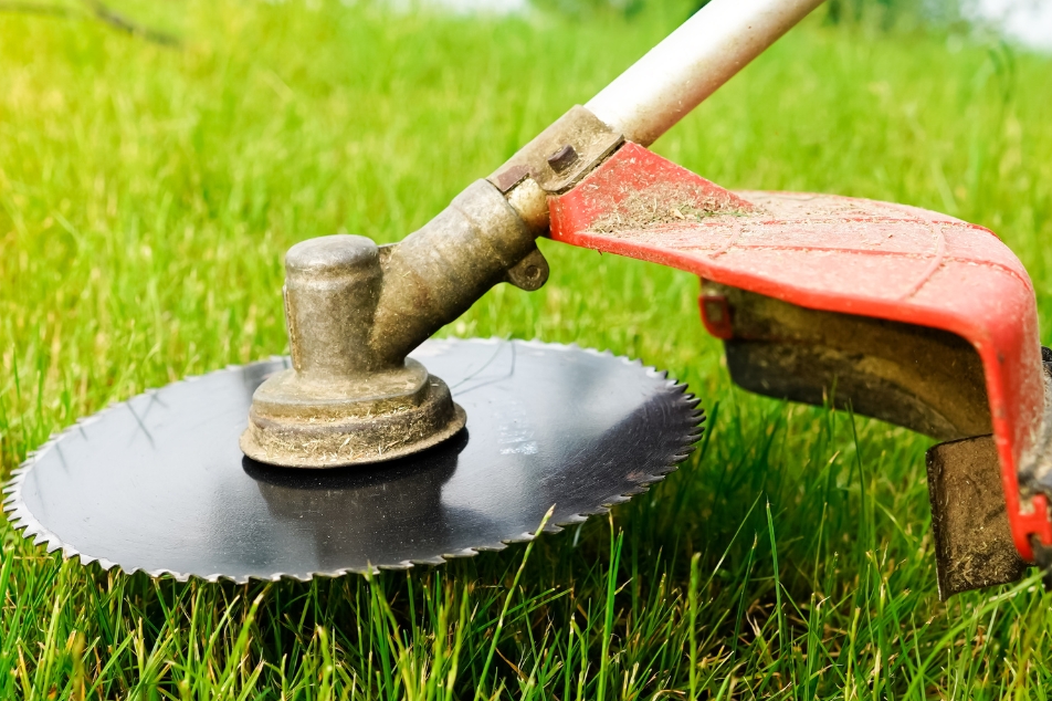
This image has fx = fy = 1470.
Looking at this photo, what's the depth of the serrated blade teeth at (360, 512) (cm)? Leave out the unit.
53

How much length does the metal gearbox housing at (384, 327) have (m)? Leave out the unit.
0.14

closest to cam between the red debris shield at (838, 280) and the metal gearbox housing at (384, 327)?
red debris shield

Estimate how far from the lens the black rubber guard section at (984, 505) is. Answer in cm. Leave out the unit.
48

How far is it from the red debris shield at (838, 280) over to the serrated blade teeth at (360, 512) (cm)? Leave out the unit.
19

